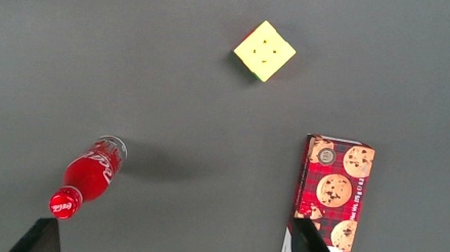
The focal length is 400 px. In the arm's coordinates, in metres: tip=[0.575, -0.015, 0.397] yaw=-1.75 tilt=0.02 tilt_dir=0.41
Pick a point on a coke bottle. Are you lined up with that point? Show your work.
Coke bottle: pixel (90, 173)
Going straight down, the gripper lands at: (193, 94)
Offset right in the image ~ -0.118 m
Offset up in the image ~ -0.073 m
Image right, in the arm's axes = (cos(yaw), sin(yaw)) = (cos(-1.75), sin(-1.75)) = (-0.178, -0.984)
Image up, in the arm's axes = (-sin(yaw), cos(yaw)) = (0.984, -0.178)
Move = offset right * image right + offset up * image up = -0.118 * (-0.178, -0.984) + (-0.073) * (0.984, -0.178) = (-0.051, 0.129) m
Target = tip + move = (0.575, -0.015) + (-0.051, 0.129) = (0.524, 0.114) m
Distance to move = sqrt((-0.051)**2 + 0.129**2) = 0.139 m
Lined up (within 0.02 m)? 0.139 >= 0.02, so no
